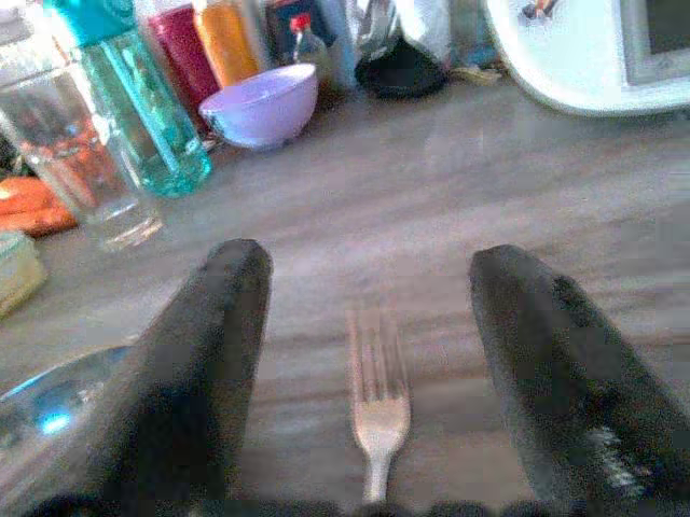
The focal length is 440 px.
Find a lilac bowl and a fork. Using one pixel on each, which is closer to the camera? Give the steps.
Lilac bowl: pixel (260, 112), depth ~ 44.1 cm
Fork: pixel (380, 376), depth ~ 18.5 cm
Depths: 18.5 < 44.1
Closer: fork
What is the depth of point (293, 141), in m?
0.475
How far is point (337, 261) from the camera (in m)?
0.267
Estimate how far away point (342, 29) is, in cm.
53.7
